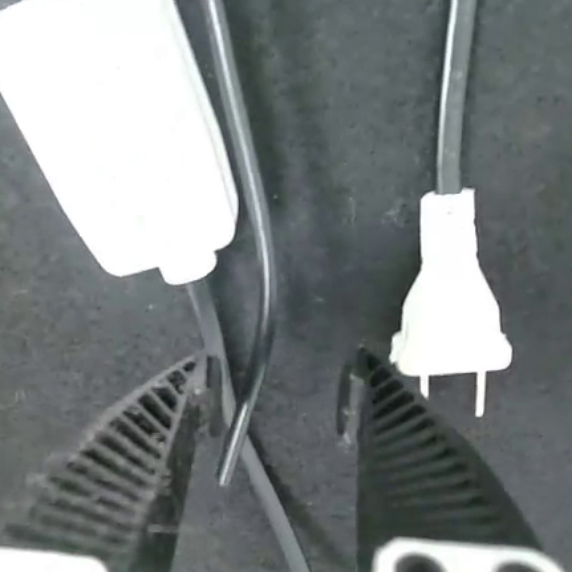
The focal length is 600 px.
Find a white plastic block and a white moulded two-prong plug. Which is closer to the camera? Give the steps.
White plastic block: pixel (92, 64), depth ≈ 10.0 cm
White moulded two-prong plug: pixel (451, 336), depth ≈ 12.9 cm
Comparison: 10.0 < 12.9
Closer to the camera: white plastic block
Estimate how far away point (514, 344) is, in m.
0.144
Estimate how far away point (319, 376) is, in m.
0.150
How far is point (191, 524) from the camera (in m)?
0.177
